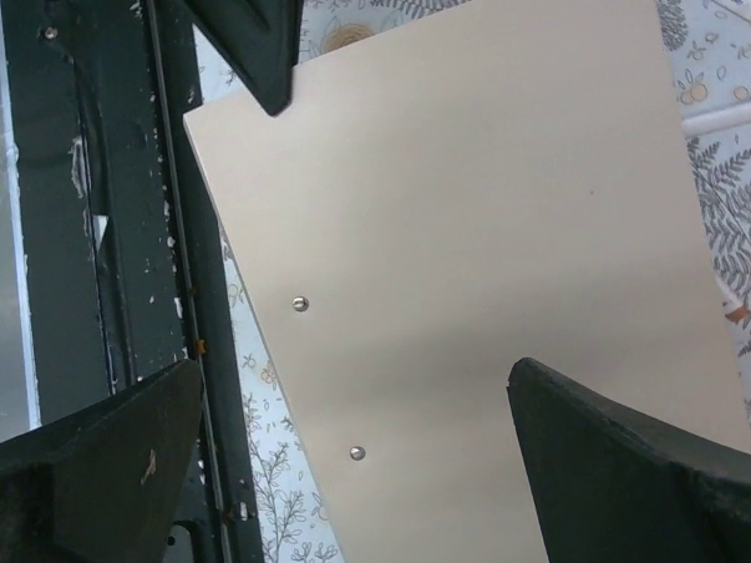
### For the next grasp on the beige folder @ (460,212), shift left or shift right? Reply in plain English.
To bring the tool in line with the beige folder @ (460,212), nudge it right.

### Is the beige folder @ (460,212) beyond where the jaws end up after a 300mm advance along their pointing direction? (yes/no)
No

